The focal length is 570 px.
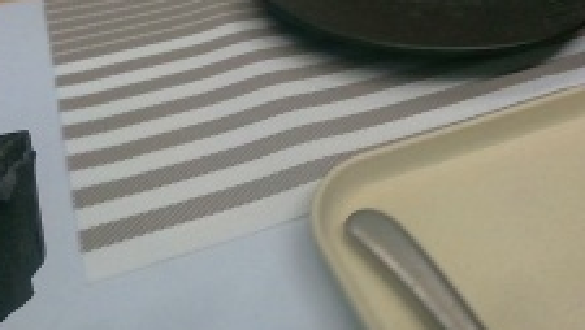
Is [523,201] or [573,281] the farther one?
[523,201]

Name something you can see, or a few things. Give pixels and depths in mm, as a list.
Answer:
- knife handle [453, 323]: 176 mm

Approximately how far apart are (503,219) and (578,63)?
0.411 feet

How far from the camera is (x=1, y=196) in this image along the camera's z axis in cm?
7.8

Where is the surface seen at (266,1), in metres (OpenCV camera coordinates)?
(-0.014, -0.087, 0.296)

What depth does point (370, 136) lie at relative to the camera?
0.249m

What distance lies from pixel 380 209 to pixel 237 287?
0.199 ft

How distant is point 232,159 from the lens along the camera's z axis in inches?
9.46

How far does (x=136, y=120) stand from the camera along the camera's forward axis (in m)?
0.260

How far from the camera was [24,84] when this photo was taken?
0.932ft

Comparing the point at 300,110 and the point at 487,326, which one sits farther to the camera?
the point at 300,110

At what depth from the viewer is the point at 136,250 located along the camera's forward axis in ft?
0.673

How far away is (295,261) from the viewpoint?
0.660 feet

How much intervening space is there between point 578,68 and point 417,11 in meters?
0.086

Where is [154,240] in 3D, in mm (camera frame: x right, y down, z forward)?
(-51, 28, 209)

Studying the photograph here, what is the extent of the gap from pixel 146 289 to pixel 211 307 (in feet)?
0.079

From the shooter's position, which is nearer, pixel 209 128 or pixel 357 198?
pixel 357 198

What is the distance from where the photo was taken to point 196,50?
0.304 meters
